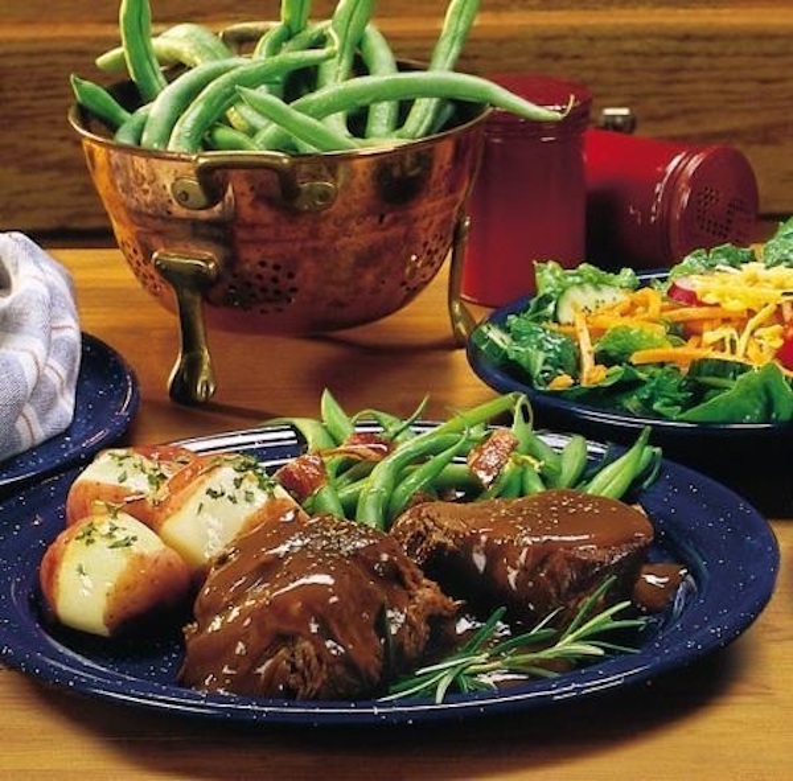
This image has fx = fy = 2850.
the spot at pixel (383,494) depth - 100.3 cm
more remote of the pot roast slice at (309,613) and the green bean at (405,93) - The green bean
larger camera distance the copper colander at (284,233) or the rosemary sprig at (520,650) - The copper colander
lens-to-red canister at (528,193) distance - 132.0 cm
front-most of the spot at pixel (204,97), the potato with parsley at (218,506) - The potato with parsley at (218,506)
